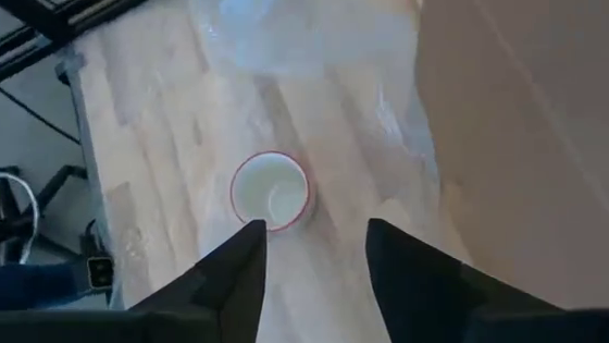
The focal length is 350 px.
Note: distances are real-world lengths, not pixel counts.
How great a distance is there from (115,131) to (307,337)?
424 mm

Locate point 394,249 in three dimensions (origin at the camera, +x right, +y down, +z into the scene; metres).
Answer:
(0.021, 0.019, 0.085)

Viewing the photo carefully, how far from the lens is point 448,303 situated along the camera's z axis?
66 millimetres

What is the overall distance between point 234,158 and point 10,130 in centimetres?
171.4

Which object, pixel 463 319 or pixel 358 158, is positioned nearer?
pixel 463 319

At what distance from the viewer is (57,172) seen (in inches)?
57.95

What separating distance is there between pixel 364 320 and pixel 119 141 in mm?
447

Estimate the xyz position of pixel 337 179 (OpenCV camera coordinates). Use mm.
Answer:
(42, 10, 461)

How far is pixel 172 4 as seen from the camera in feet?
1.931

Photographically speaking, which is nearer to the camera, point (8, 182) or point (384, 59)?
point (384, 59)

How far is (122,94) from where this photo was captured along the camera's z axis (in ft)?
1.853

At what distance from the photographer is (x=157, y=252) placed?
485 mm

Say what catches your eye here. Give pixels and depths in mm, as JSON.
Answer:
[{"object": "mug", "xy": [269, 192], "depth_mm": 473}]

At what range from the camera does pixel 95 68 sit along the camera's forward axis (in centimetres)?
59.0

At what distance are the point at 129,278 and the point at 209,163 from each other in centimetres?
19.7

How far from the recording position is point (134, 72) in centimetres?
57.0

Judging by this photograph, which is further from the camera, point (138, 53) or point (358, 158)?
point (138, 53)

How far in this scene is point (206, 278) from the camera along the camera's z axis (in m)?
0.065
